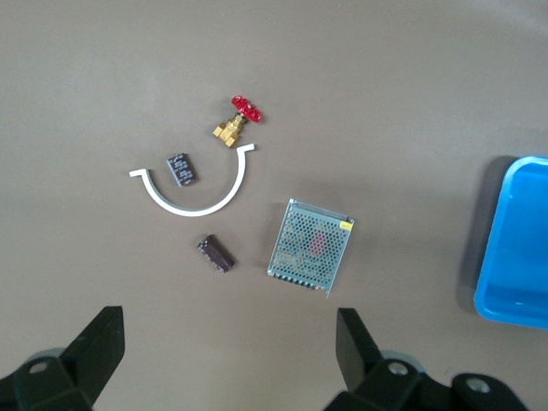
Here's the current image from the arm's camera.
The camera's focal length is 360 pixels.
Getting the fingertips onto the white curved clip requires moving 16.1 cm to the left, 5.6 cm up and 40.4 cm forward.
